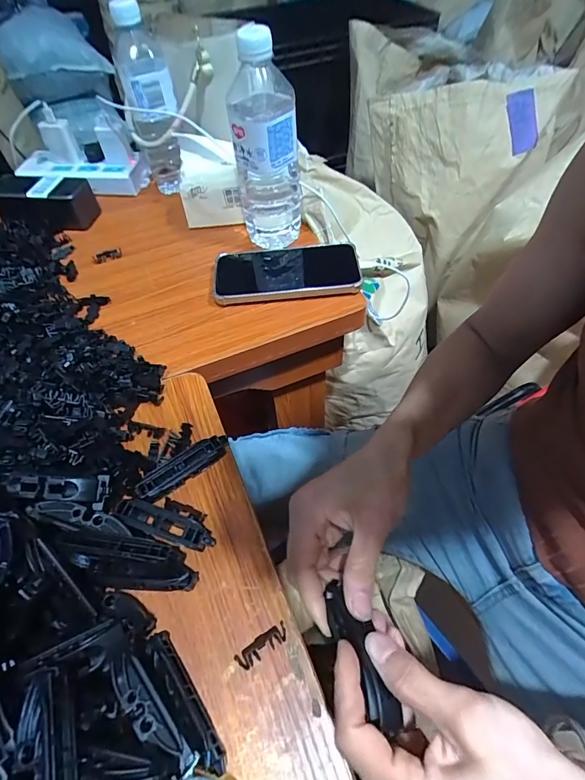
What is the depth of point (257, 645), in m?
0.265
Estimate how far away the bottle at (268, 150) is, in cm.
44.8
